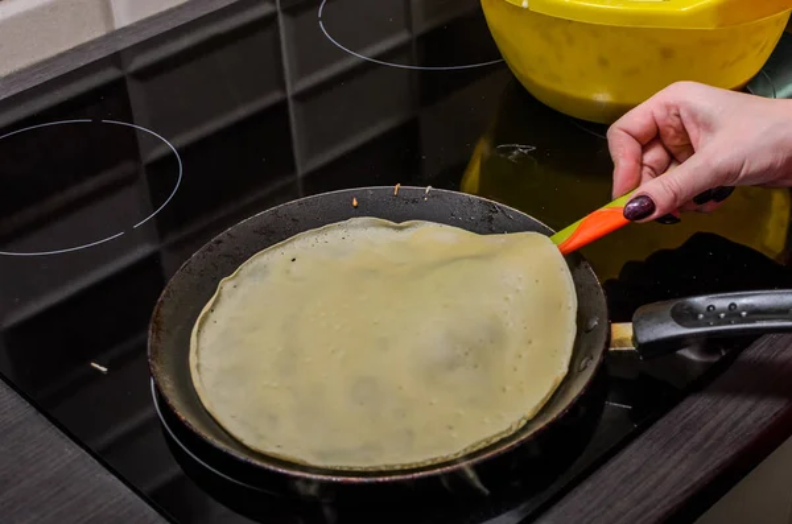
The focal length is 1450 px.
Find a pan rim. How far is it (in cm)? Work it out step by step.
Location: (368, 474)
Edges: (151, 375), (602, 363)
Span in pixels = sqrt((602 - 151)**2 + (375 - 363)**2) = 451 px
True span ~ 22.4 cm
Depth = focal length * true span / span in pixels = 1450 * 22.4 / 451 = 72.0 cm
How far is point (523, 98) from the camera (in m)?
1.062
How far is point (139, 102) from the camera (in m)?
1.071
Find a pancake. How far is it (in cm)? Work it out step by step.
Location: (386, 342)
Edges: (190, 368), (573, 316)
Span in pixels = sqrt((573 - 190)**2 + (368 - 316)**2) = 387 px
True span ~ 21.1 cm
Depth = focal length * true span / span in pixels = 1450 * 21.1 / 387 = 79.1 cm
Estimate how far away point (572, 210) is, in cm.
93.4
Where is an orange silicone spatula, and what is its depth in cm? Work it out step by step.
Location: (593, 226)
Edges: (559, 247), (634, 192)
Span in pixels = sqrt((634 - 559)**2 + (247 - 192)**2) = 93 px
True span ~ 5.4 cm
Depth = focal length * true span / span in pixels = 1450 * 5.4 / 93 = 84.2 cm
